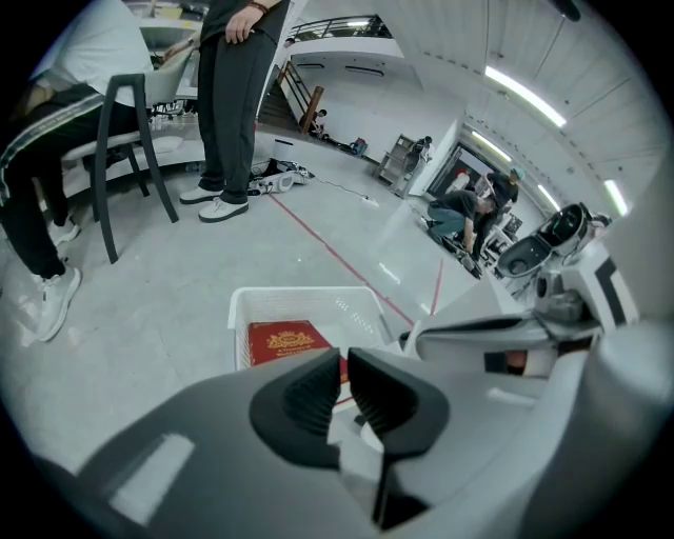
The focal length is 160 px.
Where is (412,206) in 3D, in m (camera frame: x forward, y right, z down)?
(2.806, 1.383, -1.205)

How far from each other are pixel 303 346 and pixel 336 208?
3.702 feet

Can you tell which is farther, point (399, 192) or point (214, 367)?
point (399, 192)

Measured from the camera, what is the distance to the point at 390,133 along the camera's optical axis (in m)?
3.084

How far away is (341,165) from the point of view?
8.537ft

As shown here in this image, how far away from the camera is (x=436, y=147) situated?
275.0 centimetres

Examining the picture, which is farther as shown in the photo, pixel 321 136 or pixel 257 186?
pixel 321 136

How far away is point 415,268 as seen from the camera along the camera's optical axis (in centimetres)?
110.2

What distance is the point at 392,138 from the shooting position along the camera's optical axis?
312.1 cm

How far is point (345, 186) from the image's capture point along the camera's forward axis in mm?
1820

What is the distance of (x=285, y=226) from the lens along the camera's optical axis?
0.818 meters

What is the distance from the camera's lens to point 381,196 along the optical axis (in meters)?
2.282

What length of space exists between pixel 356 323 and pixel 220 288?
0.465m

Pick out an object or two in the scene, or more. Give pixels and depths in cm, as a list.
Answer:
- book (286, 339): 33.5 cm

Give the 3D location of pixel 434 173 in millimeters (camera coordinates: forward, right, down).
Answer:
(4182, 2986, -3066)

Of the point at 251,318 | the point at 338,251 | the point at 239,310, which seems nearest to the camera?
the point at 239,310

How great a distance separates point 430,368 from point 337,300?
0.368 metres

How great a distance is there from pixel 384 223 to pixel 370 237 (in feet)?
1.504
